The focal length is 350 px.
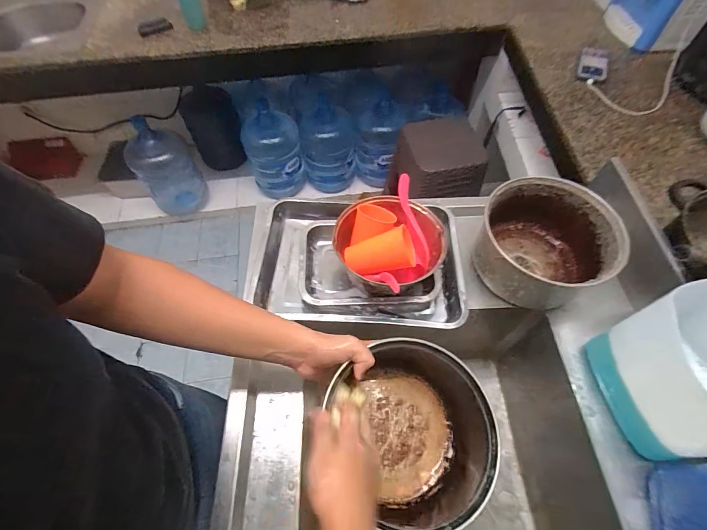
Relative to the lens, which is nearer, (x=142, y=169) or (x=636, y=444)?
(x=636, y=444)

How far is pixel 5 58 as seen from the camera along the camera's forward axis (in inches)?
47.04

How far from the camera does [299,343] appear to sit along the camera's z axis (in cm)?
47.6

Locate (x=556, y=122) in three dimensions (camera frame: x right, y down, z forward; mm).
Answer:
(518, -363, 889)

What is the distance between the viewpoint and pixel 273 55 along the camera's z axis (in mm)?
1178

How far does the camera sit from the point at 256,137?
169.8 centimetres

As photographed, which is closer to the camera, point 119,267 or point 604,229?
point 119,267

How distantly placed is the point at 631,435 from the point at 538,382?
28.9 cm

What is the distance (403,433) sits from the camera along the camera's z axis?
562 millimetres

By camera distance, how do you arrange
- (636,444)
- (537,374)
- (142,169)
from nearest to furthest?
1. (636,444)
2. (537,374)
3. (142,169)

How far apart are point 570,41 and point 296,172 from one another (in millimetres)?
1241

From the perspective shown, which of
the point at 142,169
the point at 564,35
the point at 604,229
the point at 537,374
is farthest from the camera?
the point at 142,169

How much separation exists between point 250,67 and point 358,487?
50.64 inches

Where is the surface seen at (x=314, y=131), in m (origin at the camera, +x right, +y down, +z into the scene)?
(-0.184, -0.634, 1.651)

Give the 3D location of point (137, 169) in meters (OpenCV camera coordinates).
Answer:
(-0.999, -0.442, 1.609)

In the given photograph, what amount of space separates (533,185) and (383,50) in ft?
3.028

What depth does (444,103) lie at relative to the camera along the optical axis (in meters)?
1.695

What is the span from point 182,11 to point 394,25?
80.0 cm

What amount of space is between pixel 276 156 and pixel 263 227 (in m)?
1.102

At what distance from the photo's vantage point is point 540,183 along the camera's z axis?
659 mm

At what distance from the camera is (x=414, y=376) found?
1.972 feet

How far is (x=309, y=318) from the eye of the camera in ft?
1.951
